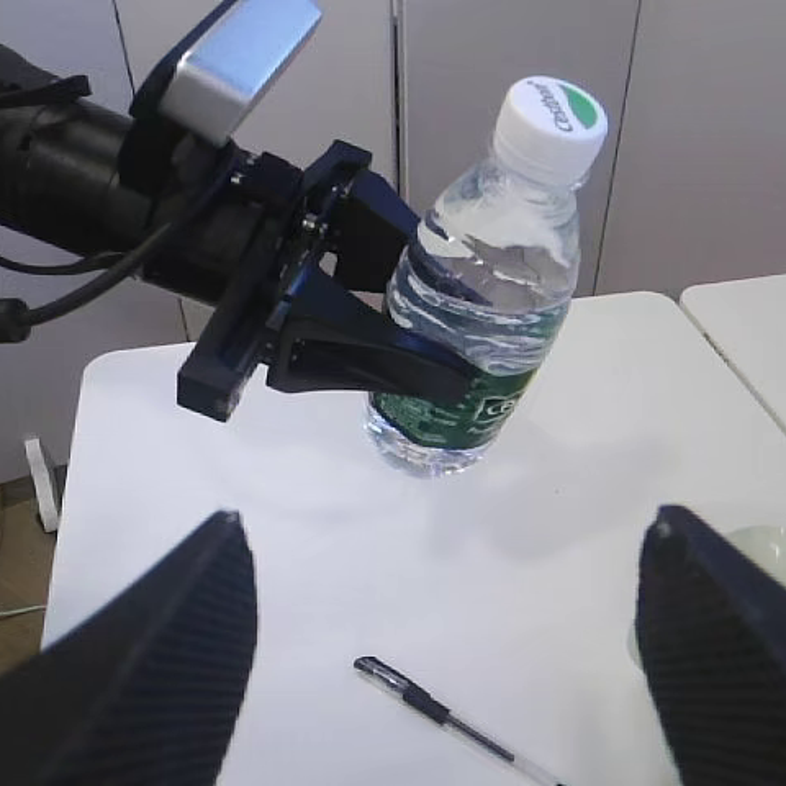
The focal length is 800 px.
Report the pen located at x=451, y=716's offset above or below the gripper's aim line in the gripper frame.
33.4cm down
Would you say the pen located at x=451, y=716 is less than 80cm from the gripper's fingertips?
Yes
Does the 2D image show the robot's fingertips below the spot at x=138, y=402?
Yes
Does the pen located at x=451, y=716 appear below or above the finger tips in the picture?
Below
